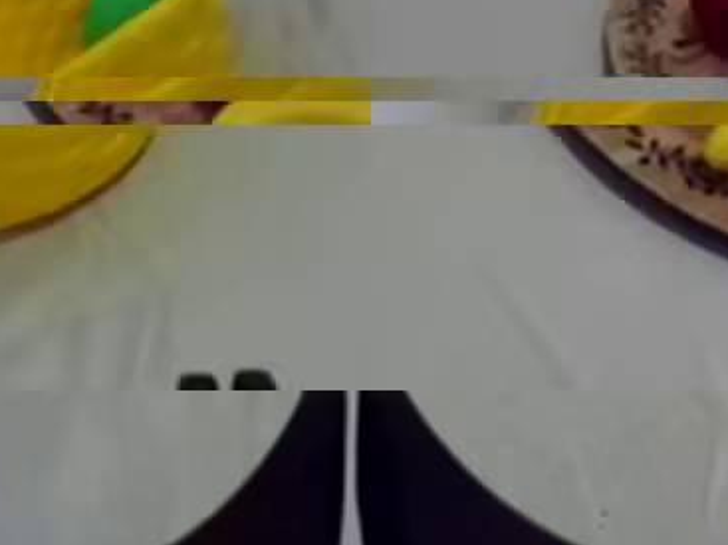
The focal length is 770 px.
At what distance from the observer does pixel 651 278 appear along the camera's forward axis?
0.292m

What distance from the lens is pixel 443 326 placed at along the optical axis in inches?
11.80

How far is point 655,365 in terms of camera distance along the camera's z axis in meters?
0.275

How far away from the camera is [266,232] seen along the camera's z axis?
333mm

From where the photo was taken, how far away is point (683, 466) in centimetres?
25.1

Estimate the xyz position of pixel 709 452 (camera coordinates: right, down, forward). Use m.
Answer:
(0.123, 0.066, 0.251)

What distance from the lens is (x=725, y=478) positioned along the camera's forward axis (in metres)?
0.244

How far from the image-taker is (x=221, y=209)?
342 millimetres

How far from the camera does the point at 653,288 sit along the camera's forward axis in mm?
290

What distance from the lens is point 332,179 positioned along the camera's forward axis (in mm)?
340

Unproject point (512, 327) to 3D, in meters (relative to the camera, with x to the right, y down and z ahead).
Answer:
(0.057, 0.022, 0.293)
